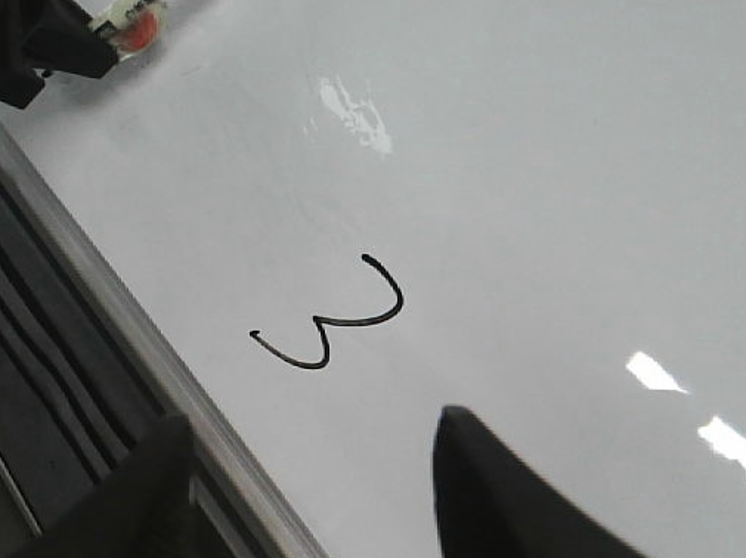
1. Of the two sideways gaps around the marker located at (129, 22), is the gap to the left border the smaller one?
yes
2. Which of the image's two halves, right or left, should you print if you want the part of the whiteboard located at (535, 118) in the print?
right
